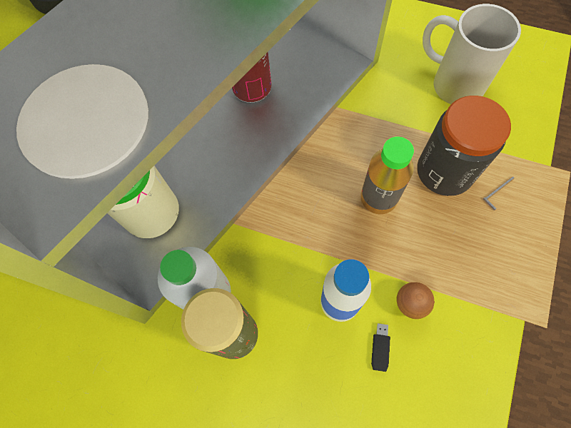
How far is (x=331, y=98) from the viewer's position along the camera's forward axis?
0.580 m

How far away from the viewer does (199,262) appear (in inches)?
16.33

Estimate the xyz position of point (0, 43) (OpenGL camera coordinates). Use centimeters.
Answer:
(-42.8, 25.5, -65.7)

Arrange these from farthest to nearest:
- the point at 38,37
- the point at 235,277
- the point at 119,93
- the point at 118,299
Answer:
1. the point at 235,277
2. the point at 118,299
3. the point at 38,37
4. the point at 119,93

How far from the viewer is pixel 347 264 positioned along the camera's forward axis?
38.2 centimetres

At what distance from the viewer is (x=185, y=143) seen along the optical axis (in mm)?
564

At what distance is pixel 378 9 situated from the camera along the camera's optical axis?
52.2 centimetres

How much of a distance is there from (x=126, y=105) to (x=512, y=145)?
0.473m

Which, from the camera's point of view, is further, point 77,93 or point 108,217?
point 108,217

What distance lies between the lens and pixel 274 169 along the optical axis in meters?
0.546

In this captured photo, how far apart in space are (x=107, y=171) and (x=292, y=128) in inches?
11.88

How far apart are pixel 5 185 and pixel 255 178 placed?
285 millimetres

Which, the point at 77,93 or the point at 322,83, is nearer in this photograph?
the point at 77,93

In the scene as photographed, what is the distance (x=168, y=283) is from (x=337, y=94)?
335 millimetres

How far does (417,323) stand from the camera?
48.8 centimetres

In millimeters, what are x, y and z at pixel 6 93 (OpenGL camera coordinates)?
(-215, 92, -336)

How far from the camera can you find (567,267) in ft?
4.532
